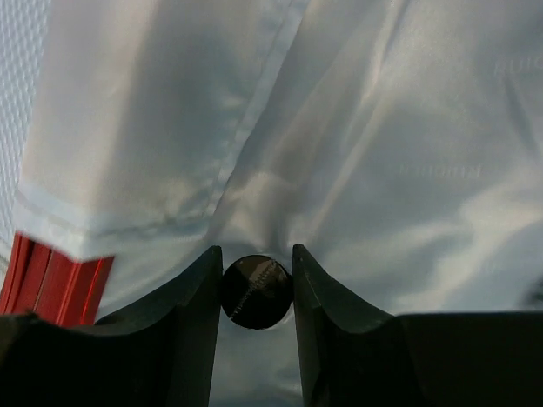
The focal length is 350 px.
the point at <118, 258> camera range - 0.136 metres.
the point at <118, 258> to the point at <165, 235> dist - 0.020 metres.
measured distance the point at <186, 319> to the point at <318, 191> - 0.112 metres.
